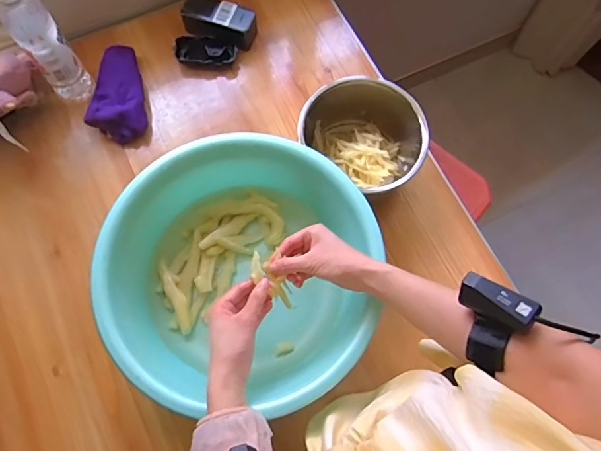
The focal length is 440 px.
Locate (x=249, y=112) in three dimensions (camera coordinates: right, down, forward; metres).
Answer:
(-0.093, -0.206, 0.805)

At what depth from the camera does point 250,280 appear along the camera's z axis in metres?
0.592

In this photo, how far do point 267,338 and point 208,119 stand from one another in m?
0.398

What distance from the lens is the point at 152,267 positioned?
68.9cm

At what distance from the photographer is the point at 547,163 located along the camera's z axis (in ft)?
6.208

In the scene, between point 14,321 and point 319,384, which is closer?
point 319,384

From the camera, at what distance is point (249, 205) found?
711 mm

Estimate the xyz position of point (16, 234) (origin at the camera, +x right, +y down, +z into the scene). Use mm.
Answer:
(-461, 15, 721)

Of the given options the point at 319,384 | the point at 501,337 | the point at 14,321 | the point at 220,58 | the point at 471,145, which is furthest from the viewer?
the point at 471,145

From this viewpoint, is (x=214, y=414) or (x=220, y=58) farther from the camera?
(x=220, y=58)

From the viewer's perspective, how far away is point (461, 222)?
0.749m

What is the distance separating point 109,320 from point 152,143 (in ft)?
1.125

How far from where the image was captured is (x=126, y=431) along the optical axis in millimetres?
633

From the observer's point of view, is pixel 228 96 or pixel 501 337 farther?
pixel 228 96

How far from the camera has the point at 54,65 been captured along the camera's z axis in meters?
0.705

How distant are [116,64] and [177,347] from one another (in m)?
0.494

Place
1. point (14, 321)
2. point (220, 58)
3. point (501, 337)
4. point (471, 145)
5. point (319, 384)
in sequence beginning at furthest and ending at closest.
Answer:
point (471, 145) → point (220, 58) → point (14, 321) → point (319, 384) → point (501, 337)

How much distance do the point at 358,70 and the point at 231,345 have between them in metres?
0.558

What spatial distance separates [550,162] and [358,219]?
161.9 cm

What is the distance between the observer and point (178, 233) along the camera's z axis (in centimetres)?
71.2

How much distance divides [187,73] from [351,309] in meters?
0.534

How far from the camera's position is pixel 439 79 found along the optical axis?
6.693ft

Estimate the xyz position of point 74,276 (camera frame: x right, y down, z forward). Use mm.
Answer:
(-357, 80, 702)
